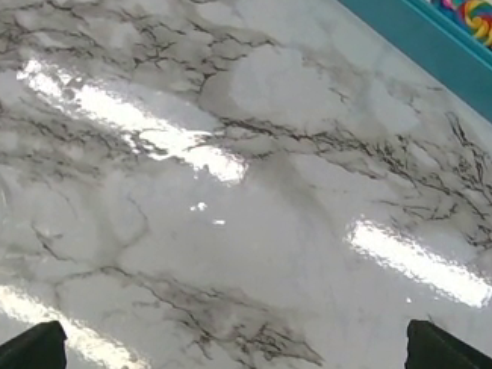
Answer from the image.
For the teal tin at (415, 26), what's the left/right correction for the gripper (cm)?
right: 8.6
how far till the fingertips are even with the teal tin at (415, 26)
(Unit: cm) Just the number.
19.4
